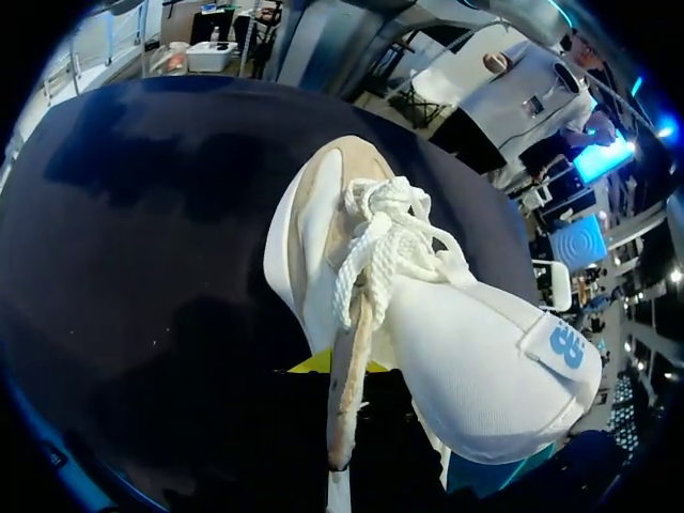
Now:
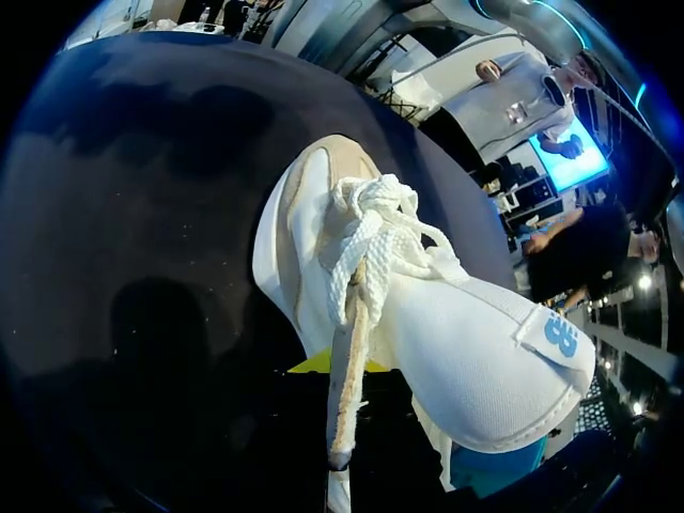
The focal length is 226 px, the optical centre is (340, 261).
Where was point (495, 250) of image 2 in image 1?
[512, 251]
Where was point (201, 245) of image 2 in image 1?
[220, 271]
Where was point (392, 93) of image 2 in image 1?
[414, 93]
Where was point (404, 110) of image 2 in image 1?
[428, 109]
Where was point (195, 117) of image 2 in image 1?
[208, 168]
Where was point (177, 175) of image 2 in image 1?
[200, 220]
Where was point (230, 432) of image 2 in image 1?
[236, 401]
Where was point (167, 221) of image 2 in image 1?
[195, 255]
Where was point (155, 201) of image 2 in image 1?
[186, 241]
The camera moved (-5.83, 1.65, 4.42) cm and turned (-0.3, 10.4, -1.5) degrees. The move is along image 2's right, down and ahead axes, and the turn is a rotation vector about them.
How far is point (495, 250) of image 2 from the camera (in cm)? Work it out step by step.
Match in image 1: (512, 251)
Lens distortion: too large to triangulate
Depth ≈ 52.2 cm
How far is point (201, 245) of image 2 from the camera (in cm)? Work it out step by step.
Match in image 1: (220, 271)
Lens distortion: too large to triangulate
Depth ≈ 13.3 cm
